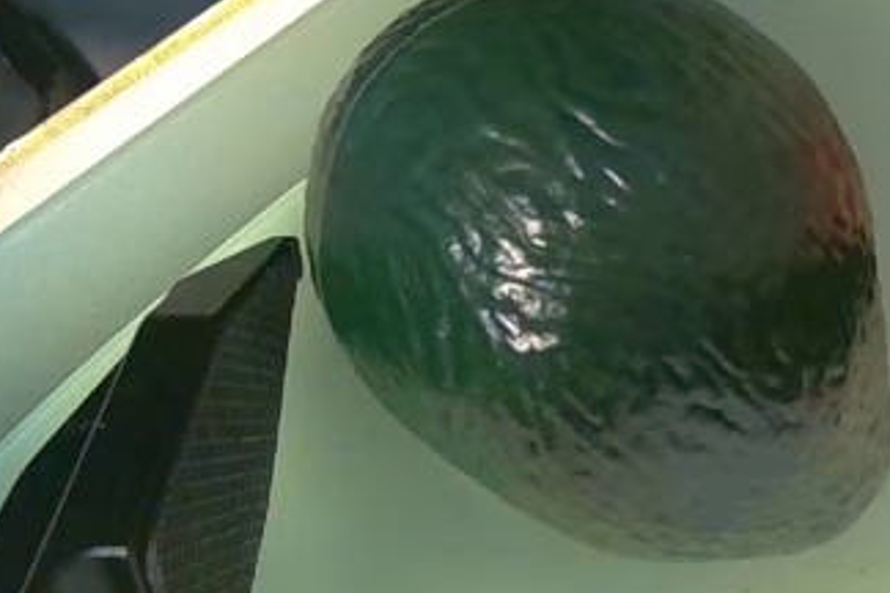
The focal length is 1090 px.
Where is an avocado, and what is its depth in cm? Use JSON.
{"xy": [589, 218], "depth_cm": 10.3}
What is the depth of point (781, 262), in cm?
10.9
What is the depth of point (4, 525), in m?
0.080
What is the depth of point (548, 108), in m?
0.105
